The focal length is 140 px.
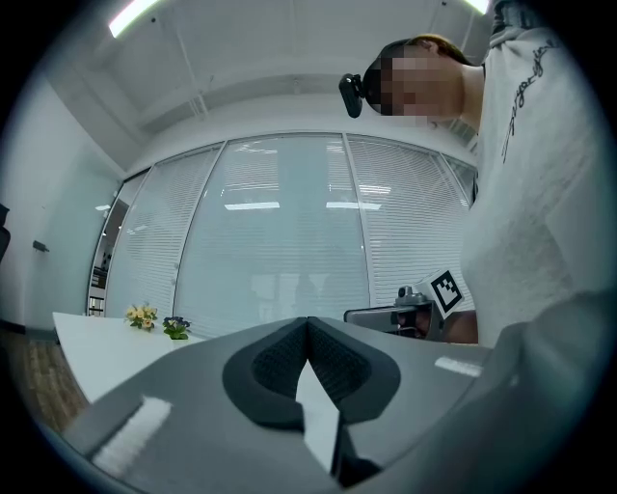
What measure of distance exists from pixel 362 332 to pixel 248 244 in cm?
78.2

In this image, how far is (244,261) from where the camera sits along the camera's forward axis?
73.1 cm

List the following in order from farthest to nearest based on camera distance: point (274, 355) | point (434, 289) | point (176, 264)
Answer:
1. point (176, 264)
2. point (434, 289)
3. point (274, 355)

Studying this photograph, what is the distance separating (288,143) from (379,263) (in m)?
1.147

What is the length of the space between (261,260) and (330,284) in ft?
1.204

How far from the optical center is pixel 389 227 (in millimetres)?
789

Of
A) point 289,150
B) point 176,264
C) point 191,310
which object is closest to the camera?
point 191,310

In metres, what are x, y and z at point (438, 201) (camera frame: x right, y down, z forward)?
(0.987, -0.334, 0.870)

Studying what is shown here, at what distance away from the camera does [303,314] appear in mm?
644

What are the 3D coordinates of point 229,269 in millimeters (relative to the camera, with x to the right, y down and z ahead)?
(-423, 133, 717)

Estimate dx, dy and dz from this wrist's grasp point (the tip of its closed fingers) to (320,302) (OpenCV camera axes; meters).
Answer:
(0.047, 0.220, 0.550)

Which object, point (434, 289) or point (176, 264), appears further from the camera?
point (176, 264)

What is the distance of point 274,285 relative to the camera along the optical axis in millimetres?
690

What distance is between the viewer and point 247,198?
871 millimetres

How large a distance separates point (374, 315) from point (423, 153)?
5.550ft

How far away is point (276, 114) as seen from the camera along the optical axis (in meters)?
1.255

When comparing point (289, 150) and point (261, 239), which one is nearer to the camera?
point (261, 239)

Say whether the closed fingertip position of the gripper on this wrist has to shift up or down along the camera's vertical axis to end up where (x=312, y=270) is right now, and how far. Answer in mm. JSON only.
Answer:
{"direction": "down", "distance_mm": 75}

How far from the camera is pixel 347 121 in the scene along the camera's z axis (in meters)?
1.188

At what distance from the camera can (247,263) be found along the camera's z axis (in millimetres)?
727

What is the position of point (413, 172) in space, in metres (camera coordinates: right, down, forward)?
(0.848, -0.592, 0.963)

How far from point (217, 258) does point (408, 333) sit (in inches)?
34.43

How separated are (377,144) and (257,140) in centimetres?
107.1

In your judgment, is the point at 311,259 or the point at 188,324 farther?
the point at 311,259

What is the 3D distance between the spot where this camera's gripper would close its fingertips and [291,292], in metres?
0.601

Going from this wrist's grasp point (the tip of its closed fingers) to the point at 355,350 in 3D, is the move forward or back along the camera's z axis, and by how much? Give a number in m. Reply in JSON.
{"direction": "back", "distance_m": 0.048}

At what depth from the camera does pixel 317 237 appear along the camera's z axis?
2.530 feet
